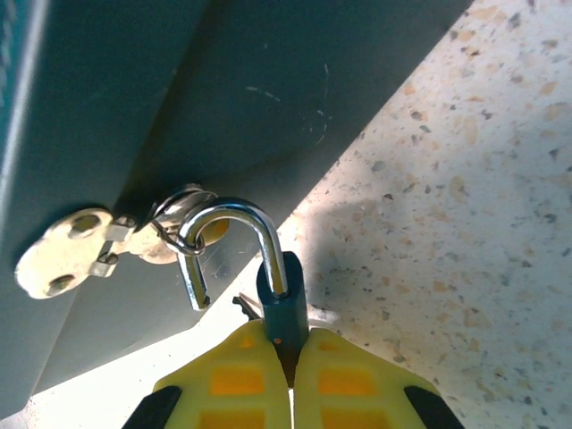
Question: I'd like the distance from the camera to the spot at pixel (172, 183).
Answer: Estimated at 2.5 inches.

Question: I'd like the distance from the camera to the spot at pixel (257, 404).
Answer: Estimated at 2.3 inches.

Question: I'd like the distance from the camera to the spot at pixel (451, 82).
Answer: Estimated at 3.0 inches.

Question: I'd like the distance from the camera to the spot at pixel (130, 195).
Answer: Estimated at 2.4 inches.

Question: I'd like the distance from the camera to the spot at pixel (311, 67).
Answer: Estimated at 2.5 inches.

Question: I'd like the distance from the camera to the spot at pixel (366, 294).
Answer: Estimated at 3.7 inches.

